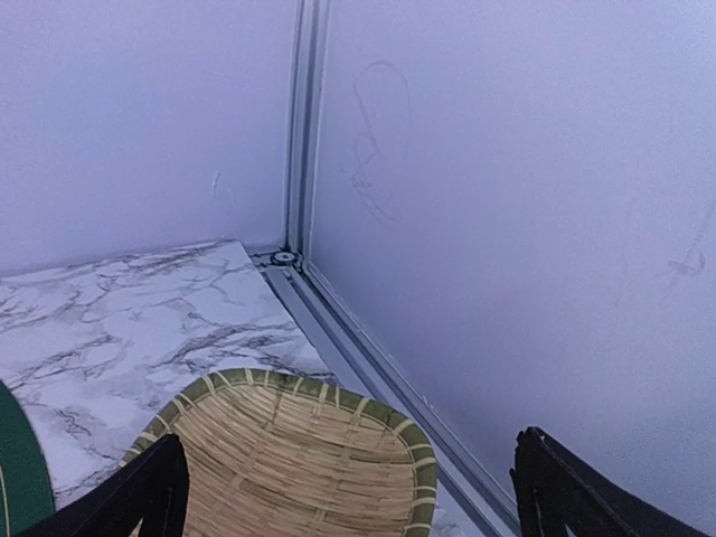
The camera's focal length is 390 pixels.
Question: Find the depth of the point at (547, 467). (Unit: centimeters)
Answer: Maybe 7.6 centimeters.

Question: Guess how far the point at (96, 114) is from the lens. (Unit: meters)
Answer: Approximately 0.362 meters.

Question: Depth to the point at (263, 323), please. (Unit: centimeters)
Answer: Somewhere near 35.7 centimeters.

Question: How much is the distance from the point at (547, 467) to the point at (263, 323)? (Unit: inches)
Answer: About 12.2 inches apart.

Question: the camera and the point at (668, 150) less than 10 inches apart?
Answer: yes

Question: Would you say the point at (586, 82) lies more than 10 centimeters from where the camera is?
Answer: yes

